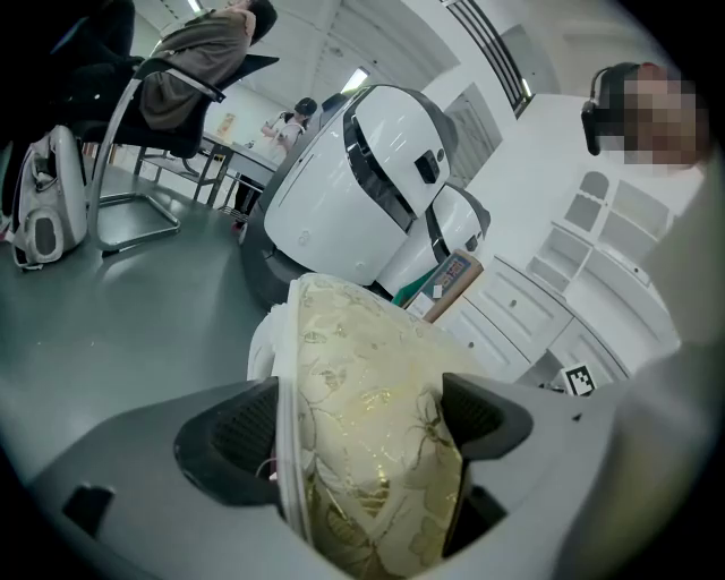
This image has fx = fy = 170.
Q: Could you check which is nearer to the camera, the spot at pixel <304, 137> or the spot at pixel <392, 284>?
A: the spot at pixel <304, 137>
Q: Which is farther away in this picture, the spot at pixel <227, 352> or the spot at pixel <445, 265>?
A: the spot at pixel <445, 265>
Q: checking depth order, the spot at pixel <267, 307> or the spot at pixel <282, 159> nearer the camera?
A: the spot at pixel <267, 307>
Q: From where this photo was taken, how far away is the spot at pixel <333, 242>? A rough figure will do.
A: 588 mm
